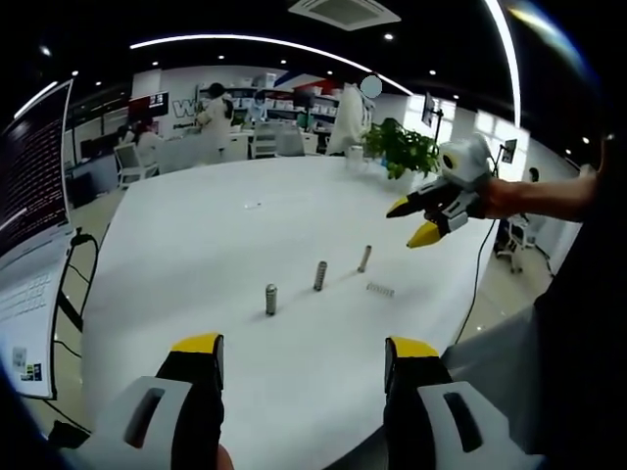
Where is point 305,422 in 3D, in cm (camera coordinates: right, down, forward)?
(-0.3, 20.1, 17.0)

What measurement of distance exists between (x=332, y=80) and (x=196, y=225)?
6557mm

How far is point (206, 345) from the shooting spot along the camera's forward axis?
0.280ft

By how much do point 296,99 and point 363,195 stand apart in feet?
12.758

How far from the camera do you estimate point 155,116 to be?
1935 millimetres

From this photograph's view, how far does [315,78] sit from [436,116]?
4.606 meters

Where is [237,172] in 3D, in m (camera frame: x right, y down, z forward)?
(-0.326, -0.330, 0.879)

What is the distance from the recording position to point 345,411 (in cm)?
18.3

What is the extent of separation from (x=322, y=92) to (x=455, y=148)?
6416 mm

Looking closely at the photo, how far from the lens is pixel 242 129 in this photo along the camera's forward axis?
312.3cm

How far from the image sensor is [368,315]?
12.26 inches

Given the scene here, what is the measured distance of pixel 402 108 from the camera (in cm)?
473.4

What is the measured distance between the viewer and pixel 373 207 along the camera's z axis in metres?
0.693

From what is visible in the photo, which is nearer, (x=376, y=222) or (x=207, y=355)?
(x=207, y=355)

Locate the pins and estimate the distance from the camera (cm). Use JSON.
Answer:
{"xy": [270, 299], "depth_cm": 27.3}

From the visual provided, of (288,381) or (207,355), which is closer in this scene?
(207,355)

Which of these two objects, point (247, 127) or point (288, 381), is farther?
point (247, 127)

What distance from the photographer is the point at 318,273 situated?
1.068 feet
